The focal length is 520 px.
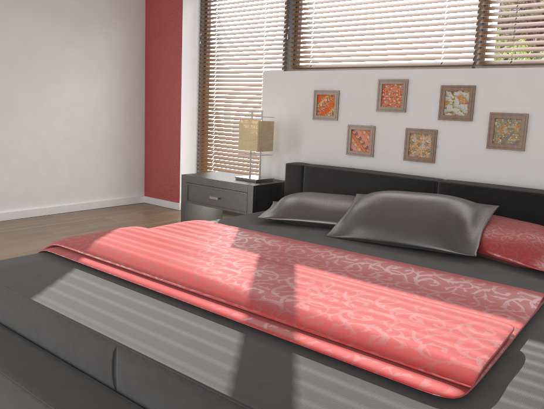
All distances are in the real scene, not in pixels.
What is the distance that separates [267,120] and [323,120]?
0.50m

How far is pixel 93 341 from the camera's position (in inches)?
54.6

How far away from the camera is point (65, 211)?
438cm

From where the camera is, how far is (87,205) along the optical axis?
4538mm

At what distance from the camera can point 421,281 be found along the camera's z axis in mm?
1830

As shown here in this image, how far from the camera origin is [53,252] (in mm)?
2042

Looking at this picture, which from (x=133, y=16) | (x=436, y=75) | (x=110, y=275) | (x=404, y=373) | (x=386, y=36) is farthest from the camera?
(x=133, y=16)

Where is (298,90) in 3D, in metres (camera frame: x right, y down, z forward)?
(0.18, -0.80, 3.66)

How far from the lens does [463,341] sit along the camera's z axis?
51.2 inches

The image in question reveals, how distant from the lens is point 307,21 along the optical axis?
3.95 metres

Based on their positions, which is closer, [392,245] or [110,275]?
[110,275]

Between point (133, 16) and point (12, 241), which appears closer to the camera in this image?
point (12, 241)

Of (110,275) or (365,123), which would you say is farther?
(365,123)

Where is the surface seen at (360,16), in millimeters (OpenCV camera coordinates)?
(628, -1334, 3668)

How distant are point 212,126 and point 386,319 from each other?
11.3ft

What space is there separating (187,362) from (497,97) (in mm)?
2360

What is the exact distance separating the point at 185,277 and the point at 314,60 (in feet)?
8.57

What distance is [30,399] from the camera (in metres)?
1.31

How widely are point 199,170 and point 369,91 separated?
1985mm

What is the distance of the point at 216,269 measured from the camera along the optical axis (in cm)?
179

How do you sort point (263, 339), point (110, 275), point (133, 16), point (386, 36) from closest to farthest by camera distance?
point (263, 339) < point (110, 275) < point (386, 36) < point (133, 16)

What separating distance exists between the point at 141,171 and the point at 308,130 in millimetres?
1993

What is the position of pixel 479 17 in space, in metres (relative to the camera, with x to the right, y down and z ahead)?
(1.27, -1.15, 3.16)
